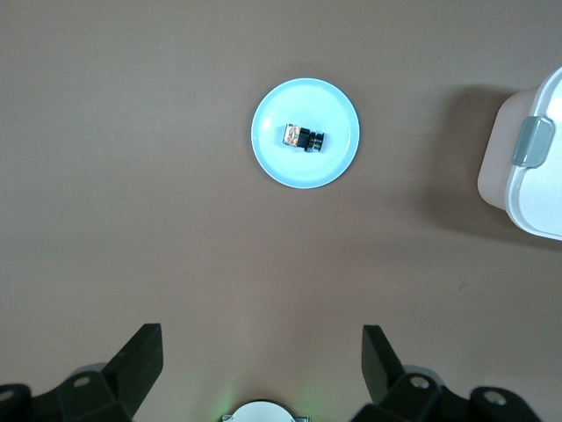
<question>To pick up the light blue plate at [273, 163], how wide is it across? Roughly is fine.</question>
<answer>Probably around 19 cm.</answer>
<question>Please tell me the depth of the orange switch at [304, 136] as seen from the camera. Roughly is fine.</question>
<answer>57 cm or so.</answer>
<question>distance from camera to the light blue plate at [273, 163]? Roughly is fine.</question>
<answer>The camera is 61 cm from the light blue plate at [273, 163].</answer>
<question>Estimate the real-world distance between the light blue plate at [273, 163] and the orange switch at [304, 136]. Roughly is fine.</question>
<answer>Approximately 7 cm.</answer>
